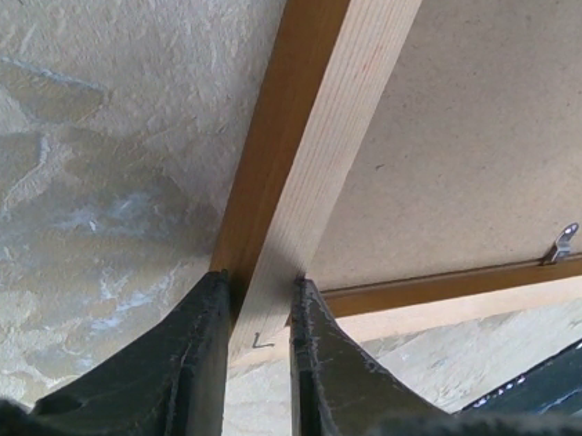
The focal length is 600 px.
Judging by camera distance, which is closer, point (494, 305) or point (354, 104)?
point (354, 104)

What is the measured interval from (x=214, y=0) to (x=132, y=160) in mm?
38

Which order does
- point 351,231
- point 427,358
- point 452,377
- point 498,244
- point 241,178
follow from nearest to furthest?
point 241,178 → point 351,231 → point 498,244 → point 427,358 → point 452,377

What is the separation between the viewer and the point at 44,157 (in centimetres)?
11.7

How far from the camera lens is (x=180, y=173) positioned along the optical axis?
5.24 inches

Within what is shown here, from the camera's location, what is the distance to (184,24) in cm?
10.9

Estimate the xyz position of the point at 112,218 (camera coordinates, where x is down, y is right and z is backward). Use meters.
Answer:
(0.000, -0.040, -0.134)

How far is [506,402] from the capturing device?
1.169 ft

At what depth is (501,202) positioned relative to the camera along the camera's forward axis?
0.179 metres

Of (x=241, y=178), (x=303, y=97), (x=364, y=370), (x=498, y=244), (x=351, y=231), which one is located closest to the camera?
(x=364, y=370)

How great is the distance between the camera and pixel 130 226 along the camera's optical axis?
13.8 centimetres

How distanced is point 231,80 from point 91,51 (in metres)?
0.029

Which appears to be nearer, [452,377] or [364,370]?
[364,370]

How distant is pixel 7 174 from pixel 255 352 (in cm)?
7.7

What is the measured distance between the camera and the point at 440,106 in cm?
13.9

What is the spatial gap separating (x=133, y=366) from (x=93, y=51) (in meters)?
0.056

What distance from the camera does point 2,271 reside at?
5.18 inches

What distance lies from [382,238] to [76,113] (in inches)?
3.51

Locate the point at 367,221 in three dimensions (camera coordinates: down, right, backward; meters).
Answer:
(0.001, 0.020, -0.159)

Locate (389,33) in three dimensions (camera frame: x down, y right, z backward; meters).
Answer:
(-0.033, 0.018, -0.105)

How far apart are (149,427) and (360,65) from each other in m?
0.073

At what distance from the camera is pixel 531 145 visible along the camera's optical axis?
0.538ft

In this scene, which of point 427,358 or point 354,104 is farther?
point 427,358
